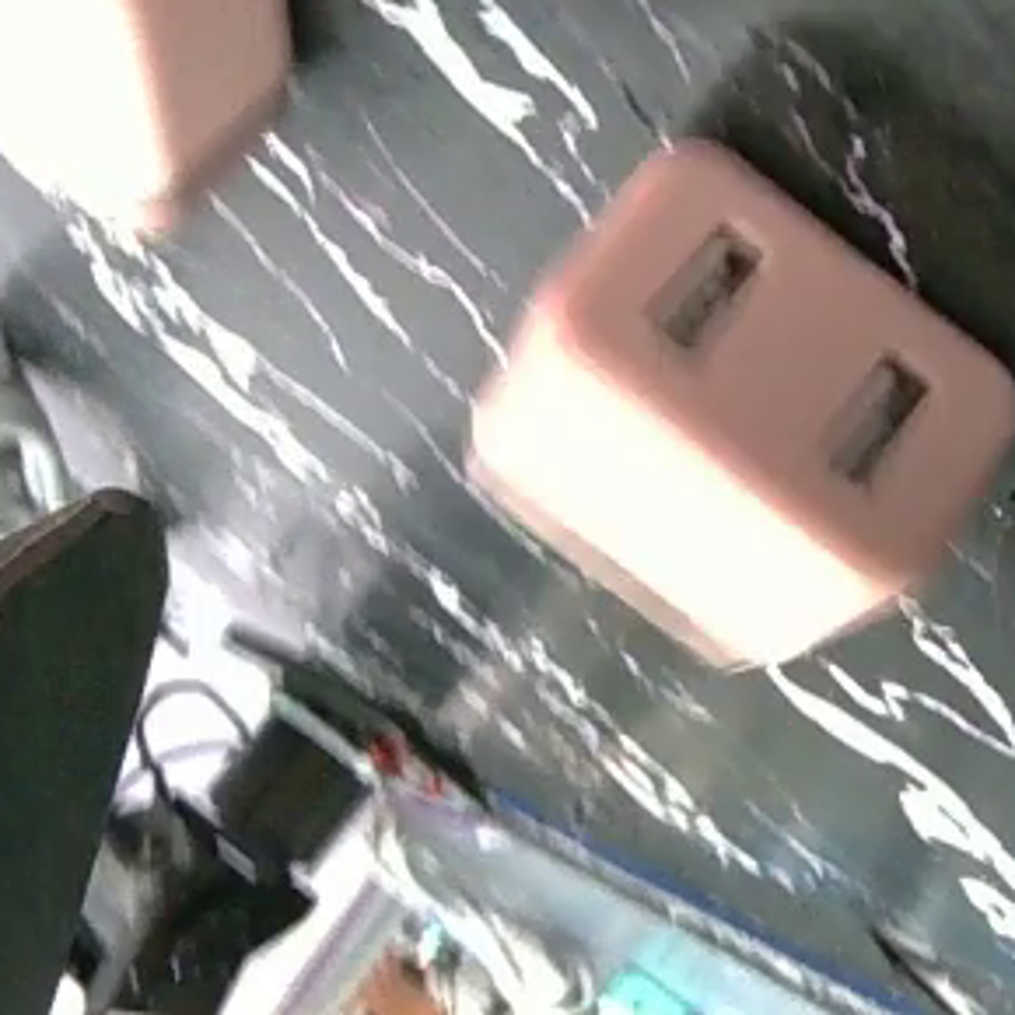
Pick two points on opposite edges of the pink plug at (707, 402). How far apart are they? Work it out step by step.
Physical span ≈ 4.0 cm
Edge pixels: (545, 276), (929, 575)
Apparent span = √((929 − 545)² + (575 − 276)²) = 487 px
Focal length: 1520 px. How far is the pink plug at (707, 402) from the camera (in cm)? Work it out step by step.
Depth = focal length × physical span / apparent span = 1520 × 4.0 / 487 = 12.5 cm
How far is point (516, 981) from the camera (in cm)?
93.8
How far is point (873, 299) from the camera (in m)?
0.130
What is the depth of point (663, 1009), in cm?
85.2
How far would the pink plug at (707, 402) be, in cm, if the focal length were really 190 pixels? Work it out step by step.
Depth = focal length × physical span / apparent span = 190 × 4.0 / 487 = 1.6 cm
